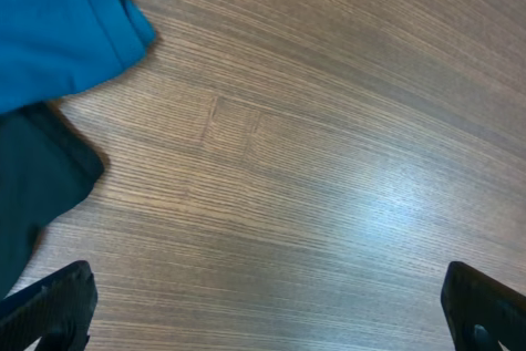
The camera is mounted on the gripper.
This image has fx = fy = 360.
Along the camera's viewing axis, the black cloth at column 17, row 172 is 220 millimeters out.
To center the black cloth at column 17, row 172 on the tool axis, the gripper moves 157 millimeters left and 36 millimeters down.
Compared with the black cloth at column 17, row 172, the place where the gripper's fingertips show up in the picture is lower.
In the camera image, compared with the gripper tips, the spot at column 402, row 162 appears higher.
